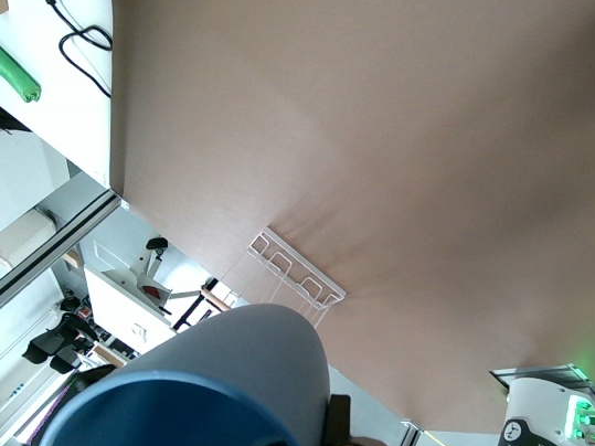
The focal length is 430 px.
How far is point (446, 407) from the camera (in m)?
1.168
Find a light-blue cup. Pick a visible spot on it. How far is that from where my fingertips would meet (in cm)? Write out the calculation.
Where the fingertips would meet: pixel (327, 420), depth ≈ 16.4 cm
Light-blue cup: pixel (236, 384), depth ≈ 10.9 cm
Forward = object depth − fingertip depth = 10.9 − 16.4 = -5.5 cm
Right of the fingertips ≈ -2.0 cm
Down from the fingertips ≈ -2.9 cm
Straight-line distance = √(forward² + right² + down²) = √((-5.5)² + (-2.0)² + (-2.9)²) = 6.5 cm
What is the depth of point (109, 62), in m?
0.739
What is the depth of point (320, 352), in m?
0.174
